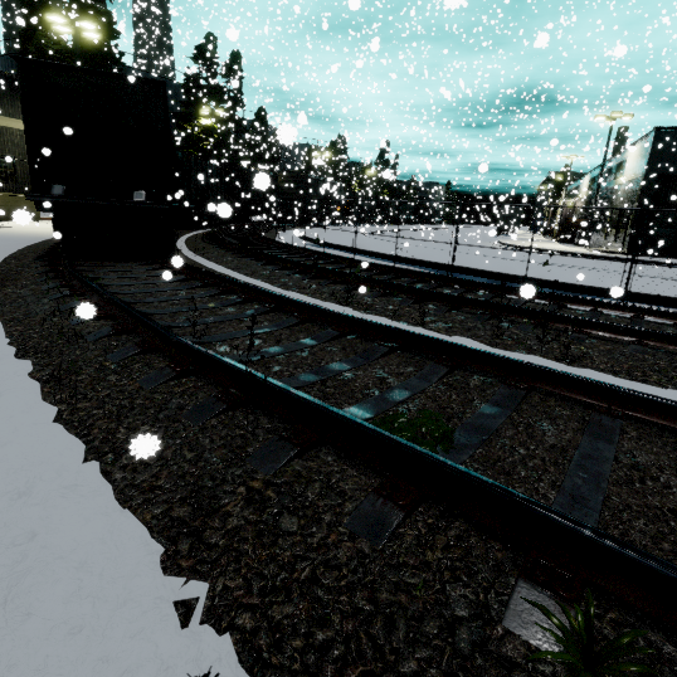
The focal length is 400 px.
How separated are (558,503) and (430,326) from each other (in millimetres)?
4110

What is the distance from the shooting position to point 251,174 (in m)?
36.1

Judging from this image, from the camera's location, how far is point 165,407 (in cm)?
316

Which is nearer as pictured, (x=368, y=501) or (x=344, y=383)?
(x=368, y=501)

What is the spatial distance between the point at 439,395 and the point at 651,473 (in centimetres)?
155

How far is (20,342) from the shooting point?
453cm

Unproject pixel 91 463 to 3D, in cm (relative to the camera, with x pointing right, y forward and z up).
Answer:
(-154, 259, -77)

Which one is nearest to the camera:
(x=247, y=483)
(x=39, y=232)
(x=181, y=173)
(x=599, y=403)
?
(x=247, y=483)

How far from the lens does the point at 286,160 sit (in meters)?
74.1

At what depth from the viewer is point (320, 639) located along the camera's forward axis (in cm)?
161

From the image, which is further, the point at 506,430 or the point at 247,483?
the point at 506,430

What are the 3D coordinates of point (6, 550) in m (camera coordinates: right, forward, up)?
(-1.55, 1.96, -0.98)

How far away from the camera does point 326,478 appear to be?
94.2 inches

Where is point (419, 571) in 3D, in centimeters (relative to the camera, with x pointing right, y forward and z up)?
(36, 183, -103)

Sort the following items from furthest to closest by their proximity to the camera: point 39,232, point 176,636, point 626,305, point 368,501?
point 39,232, point 626,305, point 368,501, point 176,636

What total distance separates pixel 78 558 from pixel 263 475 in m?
0.93

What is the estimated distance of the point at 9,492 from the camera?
2.32 metres

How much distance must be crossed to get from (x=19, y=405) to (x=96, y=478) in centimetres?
134

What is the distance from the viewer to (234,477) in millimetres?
2425

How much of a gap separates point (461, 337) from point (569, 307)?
354cm

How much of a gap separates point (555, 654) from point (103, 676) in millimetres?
1583

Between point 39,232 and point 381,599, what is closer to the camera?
point 381,599

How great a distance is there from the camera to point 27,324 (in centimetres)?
512
